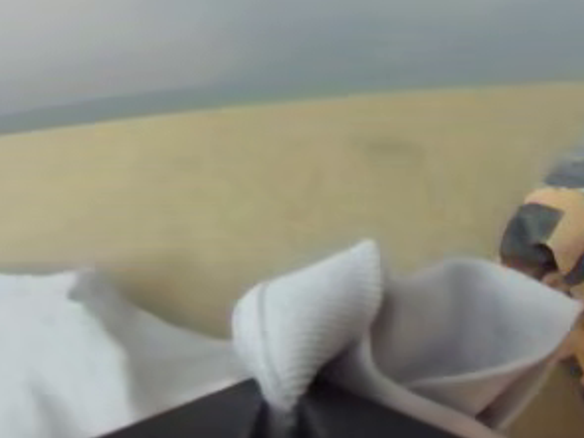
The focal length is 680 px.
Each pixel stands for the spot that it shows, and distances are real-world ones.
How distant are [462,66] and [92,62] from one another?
24.4cm

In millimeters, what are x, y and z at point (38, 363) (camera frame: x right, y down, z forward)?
(-117, 67, 295)

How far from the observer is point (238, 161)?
36.7 cm

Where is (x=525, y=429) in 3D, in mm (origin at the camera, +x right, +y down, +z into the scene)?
(101, 91, 273)

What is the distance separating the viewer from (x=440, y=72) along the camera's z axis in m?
0.45

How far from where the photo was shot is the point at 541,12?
41.0cm

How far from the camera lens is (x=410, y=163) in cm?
35.5

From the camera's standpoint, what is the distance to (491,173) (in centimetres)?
34.8

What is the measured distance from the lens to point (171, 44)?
0.41 meters

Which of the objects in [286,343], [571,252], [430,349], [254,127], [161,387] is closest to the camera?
[286,343]

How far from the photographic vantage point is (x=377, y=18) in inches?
16.05

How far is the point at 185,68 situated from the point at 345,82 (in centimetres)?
10.6

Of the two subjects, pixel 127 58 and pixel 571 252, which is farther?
pixel 127 58

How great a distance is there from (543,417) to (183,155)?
0.23 meters

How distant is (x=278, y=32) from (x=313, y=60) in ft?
0.11

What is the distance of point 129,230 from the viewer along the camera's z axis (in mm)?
348

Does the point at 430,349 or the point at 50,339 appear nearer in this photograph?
the point at 430,349

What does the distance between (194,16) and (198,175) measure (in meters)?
0.10

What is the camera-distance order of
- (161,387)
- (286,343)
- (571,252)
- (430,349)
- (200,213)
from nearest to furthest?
(286,343) → (430,349) → (571,252) → (161,387) → (200,213)

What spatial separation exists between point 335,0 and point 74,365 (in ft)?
0.83

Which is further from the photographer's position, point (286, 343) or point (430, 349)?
point (430, 349)

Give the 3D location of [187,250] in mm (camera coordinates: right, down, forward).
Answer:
(-52, 16, 339)

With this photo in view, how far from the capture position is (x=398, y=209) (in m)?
0.34
